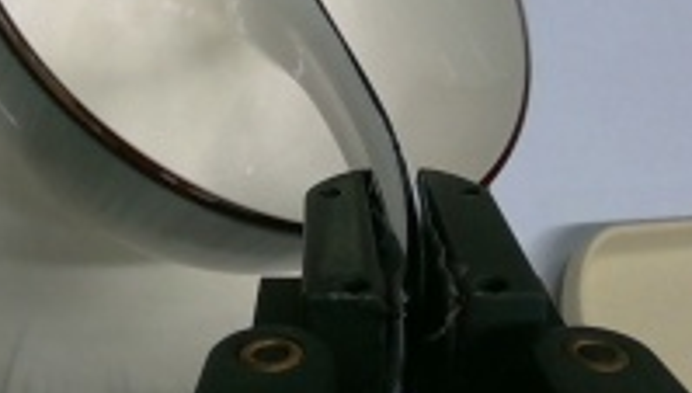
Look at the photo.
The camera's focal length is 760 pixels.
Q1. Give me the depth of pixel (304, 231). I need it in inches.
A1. around 3.8 in

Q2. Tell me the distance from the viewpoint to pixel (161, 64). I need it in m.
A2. around 0.178 m

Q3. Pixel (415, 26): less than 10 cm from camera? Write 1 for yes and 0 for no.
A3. 0

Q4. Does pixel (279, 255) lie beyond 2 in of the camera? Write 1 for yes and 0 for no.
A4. 1

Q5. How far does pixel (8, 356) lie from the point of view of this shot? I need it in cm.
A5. around 13.1 cm

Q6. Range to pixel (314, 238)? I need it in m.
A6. around 0.091 m

